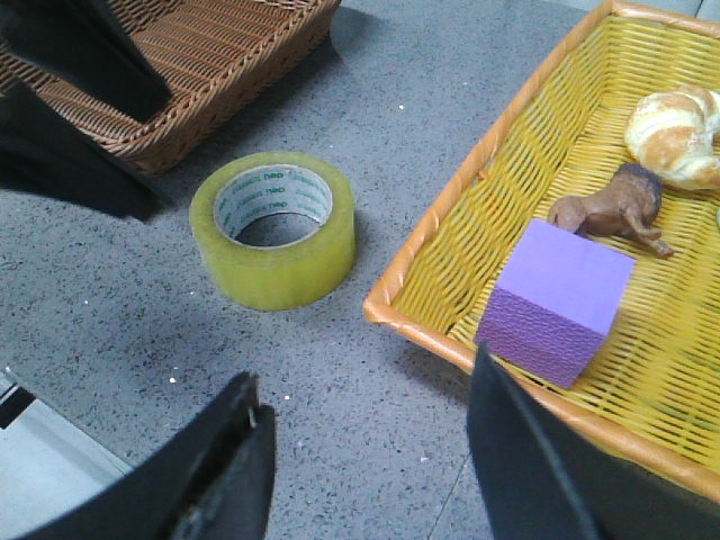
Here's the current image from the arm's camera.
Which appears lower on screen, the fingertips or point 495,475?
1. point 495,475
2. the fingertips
1
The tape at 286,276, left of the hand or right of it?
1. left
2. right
1
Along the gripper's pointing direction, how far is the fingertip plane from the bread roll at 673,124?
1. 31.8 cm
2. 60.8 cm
1
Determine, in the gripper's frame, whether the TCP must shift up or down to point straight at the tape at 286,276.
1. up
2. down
2
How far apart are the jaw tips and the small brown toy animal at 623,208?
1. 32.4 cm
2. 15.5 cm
1
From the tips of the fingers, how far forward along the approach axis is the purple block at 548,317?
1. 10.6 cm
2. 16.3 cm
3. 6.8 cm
2
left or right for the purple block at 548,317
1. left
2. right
2
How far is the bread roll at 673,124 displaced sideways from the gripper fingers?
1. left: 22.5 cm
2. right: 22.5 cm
2
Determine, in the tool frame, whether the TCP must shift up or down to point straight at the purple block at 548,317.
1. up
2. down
2
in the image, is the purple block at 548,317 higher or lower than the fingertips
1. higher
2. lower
1
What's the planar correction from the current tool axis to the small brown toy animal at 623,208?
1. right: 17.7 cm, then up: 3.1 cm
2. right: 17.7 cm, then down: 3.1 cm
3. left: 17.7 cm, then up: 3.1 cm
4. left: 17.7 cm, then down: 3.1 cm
2
